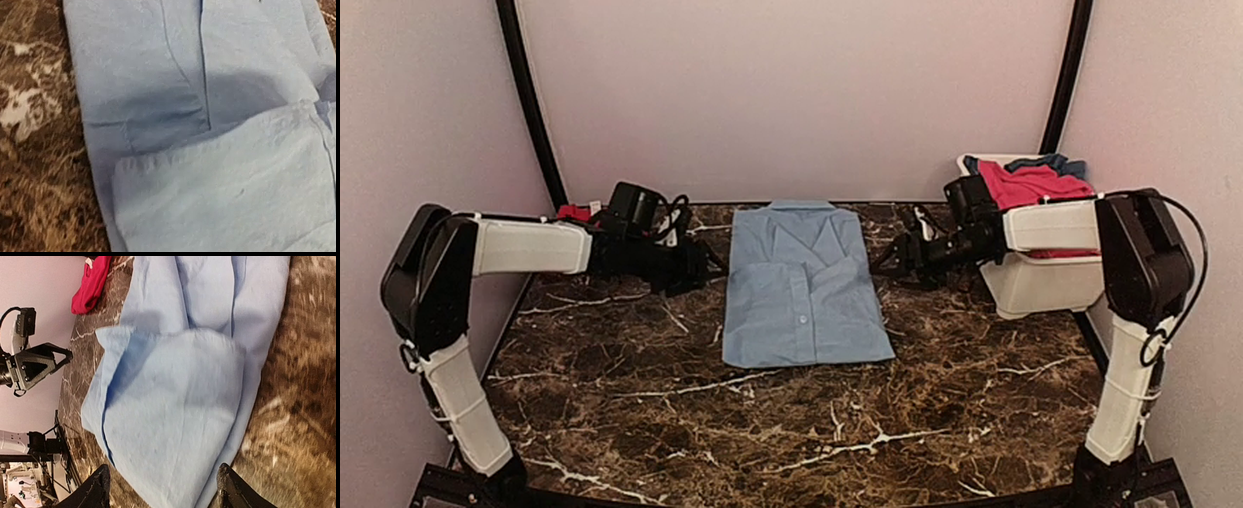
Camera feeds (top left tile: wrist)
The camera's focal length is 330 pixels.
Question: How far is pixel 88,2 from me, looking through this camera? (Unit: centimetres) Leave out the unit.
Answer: 18

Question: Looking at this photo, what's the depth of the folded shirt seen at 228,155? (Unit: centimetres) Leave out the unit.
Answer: 17

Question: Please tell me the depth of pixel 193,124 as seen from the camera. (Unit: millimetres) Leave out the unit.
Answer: 194

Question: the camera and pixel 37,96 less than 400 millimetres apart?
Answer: Yes

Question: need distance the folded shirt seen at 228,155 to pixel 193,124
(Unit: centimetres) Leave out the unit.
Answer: 3

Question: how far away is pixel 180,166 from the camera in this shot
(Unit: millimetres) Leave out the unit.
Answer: 161

